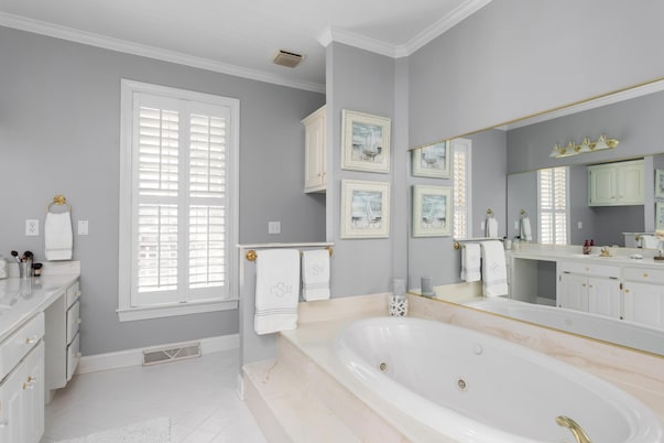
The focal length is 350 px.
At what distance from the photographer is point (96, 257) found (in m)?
2.76

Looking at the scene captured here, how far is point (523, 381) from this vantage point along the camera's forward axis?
5.54ft

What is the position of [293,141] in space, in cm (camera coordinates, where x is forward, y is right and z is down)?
(352, -39, -80)

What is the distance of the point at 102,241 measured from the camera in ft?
9.10

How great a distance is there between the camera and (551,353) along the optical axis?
6.01 ft

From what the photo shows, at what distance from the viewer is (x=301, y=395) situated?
1.98 meters

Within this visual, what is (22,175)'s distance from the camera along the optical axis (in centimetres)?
255

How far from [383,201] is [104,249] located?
88.4 inches

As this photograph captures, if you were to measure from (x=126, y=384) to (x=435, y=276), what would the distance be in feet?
8.02

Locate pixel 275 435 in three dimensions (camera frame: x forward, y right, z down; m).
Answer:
(1.79, -0.29, 1.10)

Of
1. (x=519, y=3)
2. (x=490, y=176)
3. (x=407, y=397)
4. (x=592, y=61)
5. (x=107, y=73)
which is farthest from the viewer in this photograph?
(x=107, y=73)

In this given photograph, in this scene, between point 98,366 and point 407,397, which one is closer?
point 407,397

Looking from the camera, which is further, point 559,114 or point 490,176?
point 490,176

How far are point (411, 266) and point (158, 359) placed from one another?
2.26m

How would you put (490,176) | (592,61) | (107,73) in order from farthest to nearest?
(107,73), (490,176), (592,61)

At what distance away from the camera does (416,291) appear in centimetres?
281

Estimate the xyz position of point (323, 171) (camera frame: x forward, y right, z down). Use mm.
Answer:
(3057, -76, -438)

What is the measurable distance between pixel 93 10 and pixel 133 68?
1.67ft

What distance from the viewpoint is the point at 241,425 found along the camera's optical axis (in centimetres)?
209

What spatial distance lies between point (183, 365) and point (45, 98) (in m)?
2.32

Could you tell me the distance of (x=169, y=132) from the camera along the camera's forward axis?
2966 mm

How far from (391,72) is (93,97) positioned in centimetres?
238

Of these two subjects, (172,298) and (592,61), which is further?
(172,298)
